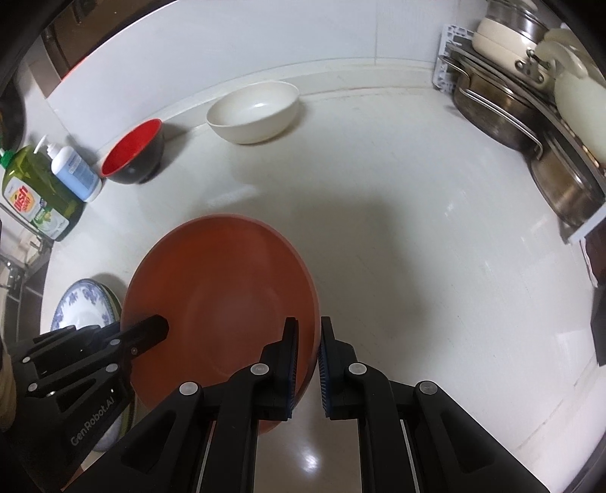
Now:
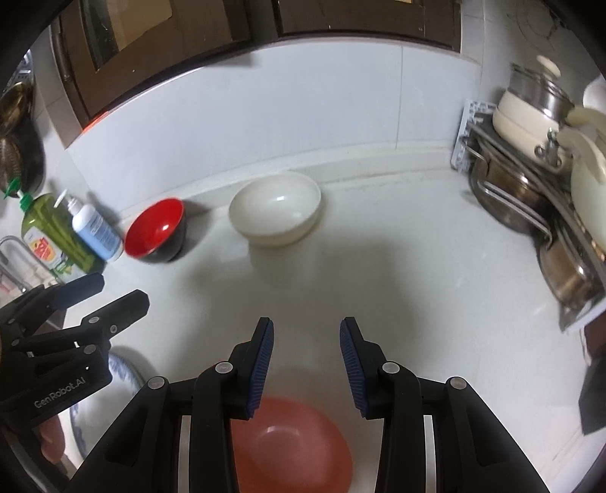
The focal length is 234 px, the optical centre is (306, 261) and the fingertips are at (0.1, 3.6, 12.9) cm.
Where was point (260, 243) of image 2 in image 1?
[239, 142]
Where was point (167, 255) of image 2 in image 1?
[144, 171]
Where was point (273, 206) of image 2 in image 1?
[251, 111]
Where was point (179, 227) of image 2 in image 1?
[155, 143]
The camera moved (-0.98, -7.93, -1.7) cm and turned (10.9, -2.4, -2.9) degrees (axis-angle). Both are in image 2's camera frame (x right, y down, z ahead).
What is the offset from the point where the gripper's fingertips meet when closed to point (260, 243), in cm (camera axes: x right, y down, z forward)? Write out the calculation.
Same point in image 1: (239, 142)
Lens distortion: too large to triangulate
Depth by eye: about 29.2 cm
Right of the camera = (x - centre x) * depth / focal length = (260 - 306) * 29.2 / 234 = -5.7 cm
Down from the camera = (y - centre y) * depth / focal length = (243 - 261) * 29.2 / 234 = -2.2 cm
Offset = (right, down, depth) - fingertips = (-5.7, -2.2, 29.2) - (0.1, 3.6, 12.9) = (-5.8, -5.8, 16.3) cm
Between the fingers? no
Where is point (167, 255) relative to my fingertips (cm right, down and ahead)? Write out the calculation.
Same point in image 1: (144, 171)
Lens distortion: too large to triangulate
Depth by eye: about 29.4 cm
Right of the camera: about -19.9 cm
Down from the camera: about -0.9 cm
Offset = (right, down, depth) - fingertips = (-19.9, -0.9, 29.4) - (0.1, 3.6, 12.9) = (-20.0, -4.5, 16.5) cm
Between the fingers? no
